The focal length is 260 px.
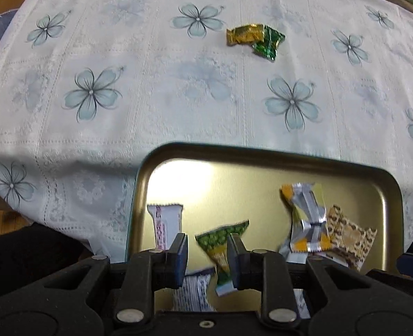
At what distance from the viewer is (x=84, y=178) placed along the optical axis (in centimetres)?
30.0

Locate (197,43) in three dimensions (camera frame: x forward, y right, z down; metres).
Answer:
(0.325, -0.013, -0.170)

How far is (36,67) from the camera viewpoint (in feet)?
0.993

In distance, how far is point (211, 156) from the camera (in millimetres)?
273

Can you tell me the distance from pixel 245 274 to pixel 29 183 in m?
0.330

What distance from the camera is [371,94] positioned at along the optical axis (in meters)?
0.330

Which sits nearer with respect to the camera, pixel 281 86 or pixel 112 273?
pixel 112 273

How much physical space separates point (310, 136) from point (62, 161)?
0.993 feet

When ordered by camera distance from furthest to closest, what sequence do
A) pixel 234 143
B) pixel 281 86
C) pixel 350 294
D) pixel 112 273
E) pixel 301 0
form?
pixel 301 0 > pixel 281 86 > pixel 234 143 > pixel 112 273 > pixel 350 294

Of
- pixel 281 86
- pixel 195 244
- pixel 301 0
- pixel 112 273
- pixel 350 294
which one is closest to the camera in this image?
pixel 350 294

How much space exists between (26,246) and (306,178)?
322 mm

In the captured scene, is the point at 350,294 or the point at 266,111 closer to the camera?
the point at 350,294

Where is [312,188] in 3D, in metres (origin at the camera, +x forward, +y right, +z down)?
(0.273, 0.119, 0.022)

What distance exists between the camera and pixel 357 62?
345mm

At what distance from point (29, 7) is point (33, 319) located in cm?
54.6

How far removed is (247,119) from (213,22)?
0.547 ft

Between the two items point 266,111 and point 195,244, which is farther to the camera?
point 266,111

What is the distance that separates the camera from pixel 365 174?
27.7cm

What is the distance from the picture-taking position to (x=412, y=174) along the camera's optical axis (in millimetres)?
302

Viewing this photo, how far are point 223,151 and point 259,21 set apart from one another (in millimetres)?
236

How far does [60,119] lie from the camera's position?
0.284m

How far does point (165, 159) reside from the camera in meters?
0.271

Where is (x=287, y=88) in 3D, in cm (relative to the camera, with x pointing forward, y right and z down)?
(31.6, 10.5, -10.4)
